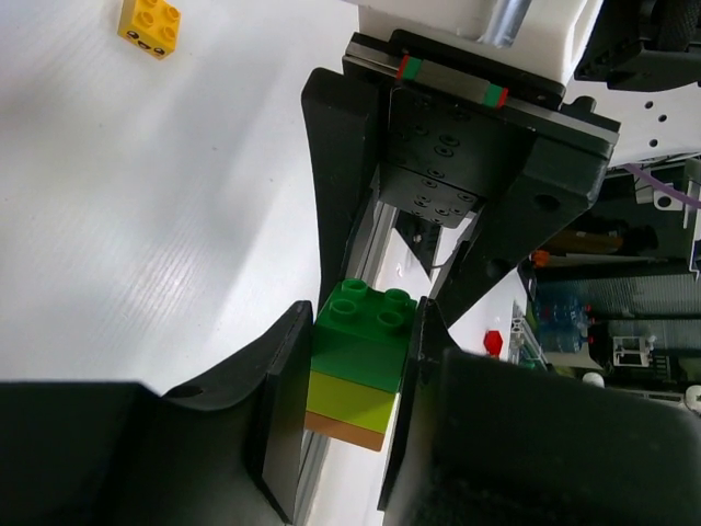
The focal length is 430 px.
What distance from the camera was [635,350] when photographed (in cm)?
432.8

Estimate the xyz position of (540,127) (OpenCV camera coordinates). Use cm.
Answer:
(4.9, -3.6, 11.1)

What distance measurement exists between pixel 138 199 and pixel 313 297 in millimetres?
187

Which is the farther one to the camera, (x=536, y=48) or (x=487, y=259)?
(x=487, y=259)

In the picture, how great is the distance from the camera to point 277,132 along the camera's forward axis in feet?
1.321

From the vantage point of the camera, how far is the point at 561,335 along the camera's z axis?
13.532 ft

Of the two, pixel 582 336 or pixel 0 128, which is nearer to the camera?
pixel 0 128

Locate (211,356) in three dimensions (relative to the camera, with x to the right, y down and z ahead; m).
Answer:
(-0.105, 0.068, 0.324)

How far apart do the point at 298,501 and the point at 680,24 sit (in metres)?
0.416

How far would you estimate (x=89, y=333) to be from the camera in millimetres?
256

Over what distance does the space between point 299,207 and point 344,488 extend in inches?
11.26

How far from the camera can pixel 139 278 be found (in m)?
0.284

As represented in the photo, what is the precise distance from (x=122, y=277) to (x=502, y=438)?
0.951 feet

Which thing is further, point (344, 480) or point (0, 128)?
point (344, 480)

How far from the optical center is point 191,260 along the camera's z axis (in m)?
0.317

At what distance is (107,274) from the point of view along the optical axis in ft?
0.879

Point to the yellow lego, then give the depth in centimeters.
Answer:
[151, 24], 28.2 centimeters

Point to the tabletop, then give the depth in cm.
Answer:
[163,219], 30.2 cm

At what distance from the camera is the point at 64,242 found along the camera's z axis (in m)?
0.250
